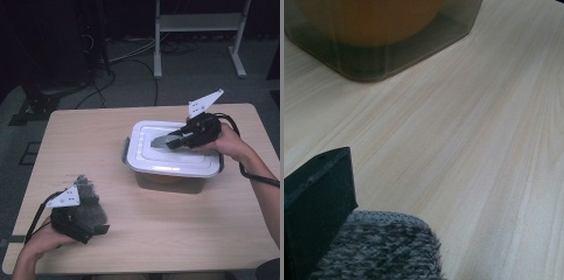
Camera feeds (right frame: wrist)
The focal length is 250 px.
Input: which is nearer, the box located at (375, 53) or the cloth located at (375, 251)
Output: the cloth
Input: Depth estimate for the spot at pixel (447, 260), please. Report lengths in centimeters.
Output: 13.9 centimeters
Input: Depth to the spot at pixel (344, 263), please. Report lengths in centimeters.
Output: 11.5 centimeters
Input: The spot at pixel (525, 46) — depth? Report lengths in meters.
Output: 0.326 meters
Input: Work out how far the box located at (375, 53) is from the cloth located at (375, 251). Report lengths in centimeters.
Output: 15.6 centimeters
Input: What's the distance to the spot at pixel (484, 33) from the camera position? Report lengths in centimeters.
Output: 33.3 centimeters
